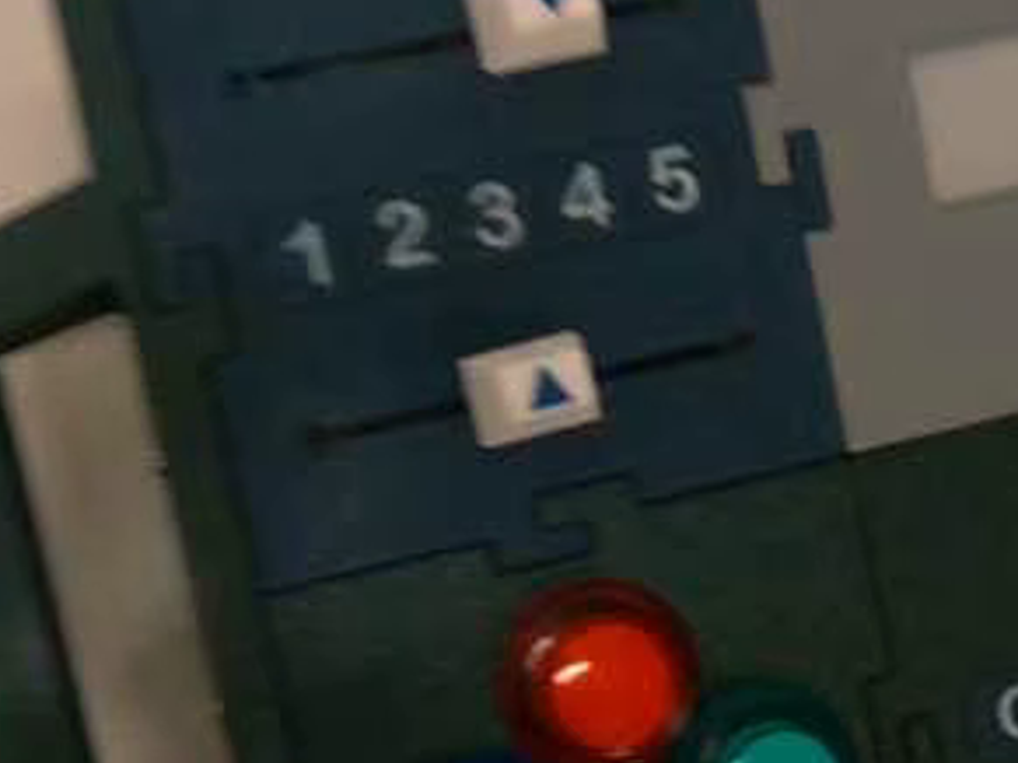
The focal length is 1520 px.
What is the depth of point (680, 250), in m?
0.25
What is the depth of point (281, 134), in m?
0.23
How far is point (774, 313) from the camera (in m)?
0.25
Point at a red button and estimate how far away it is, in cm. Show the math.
Position in the image: (596, 677)
Edge pixels: (504, 661), (696, 698)
Apparent size = sqrt((696 - 504)^2 + (698 - 661)^2) = 196 px
Real size ≈ 3.1 cm
Depth = focal length * real size / apparent size = 1520 * 3.1 / 196 = 24.0 cm
